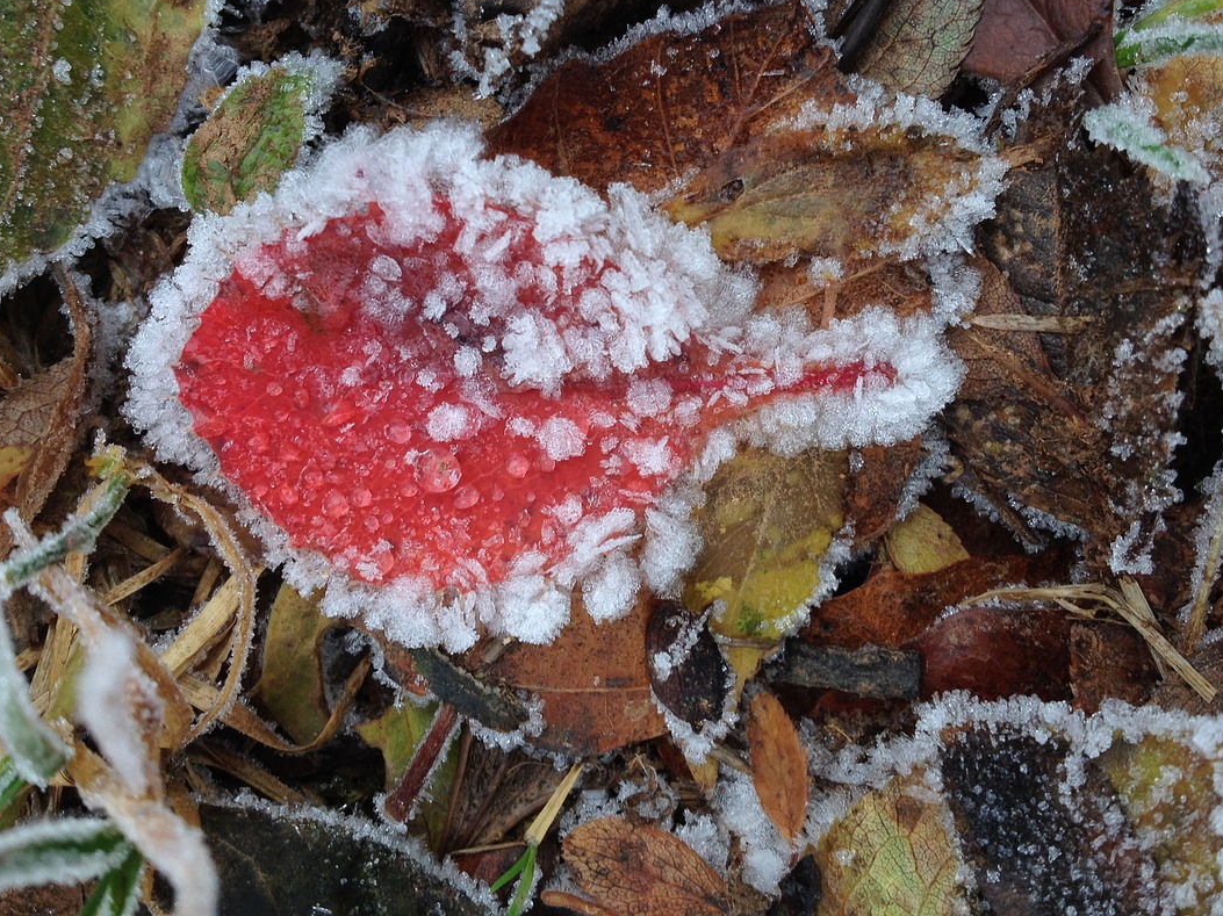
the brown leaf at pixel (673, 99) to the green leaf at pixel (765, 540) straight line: 0.024 m
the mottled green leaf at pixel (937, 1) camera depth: 0.072 m
